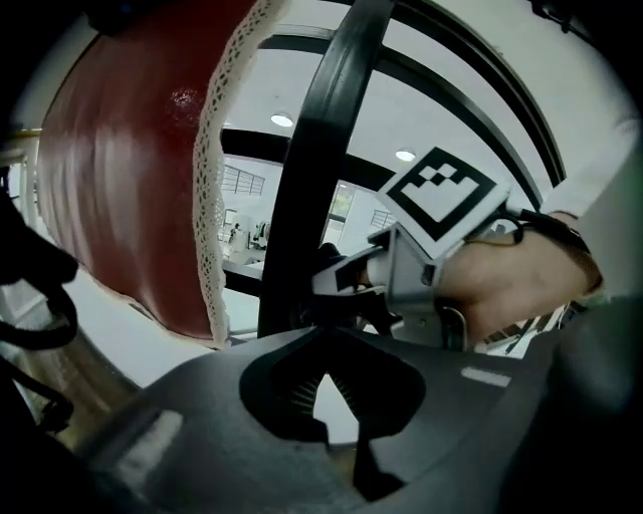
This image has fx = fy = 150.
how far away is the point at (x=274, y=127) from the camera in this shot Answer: Around 454.9 cm.
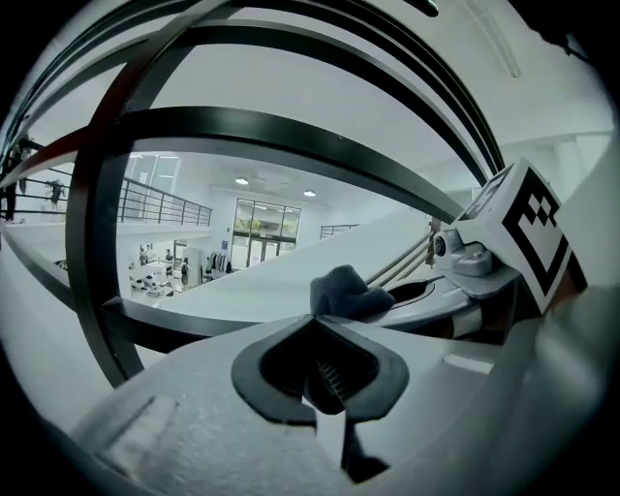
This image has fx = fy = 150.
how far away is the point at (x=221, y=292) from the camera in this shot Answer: Around 143.0 cm.
